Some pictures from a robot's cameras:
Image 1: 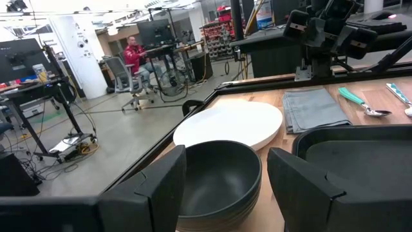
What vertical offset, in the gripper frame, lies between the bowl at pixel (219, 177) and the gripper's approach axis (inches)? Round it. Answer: Down 5 inches
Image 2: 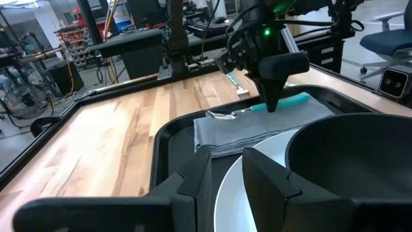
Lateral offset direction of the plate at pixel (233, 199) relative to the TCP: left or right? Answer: Right
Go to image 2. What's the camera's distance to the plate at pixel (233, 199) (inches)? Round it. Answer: 9 inches
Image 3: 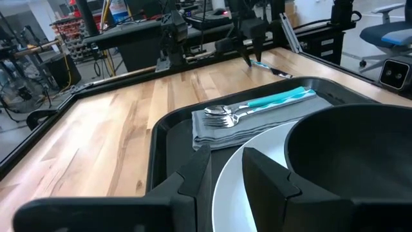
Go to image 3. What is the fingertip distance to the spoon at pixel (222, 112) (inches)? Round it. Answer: 11 inches
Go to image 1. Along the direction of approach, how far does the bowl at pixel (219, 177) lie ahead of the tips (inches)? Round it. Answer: 7 inches
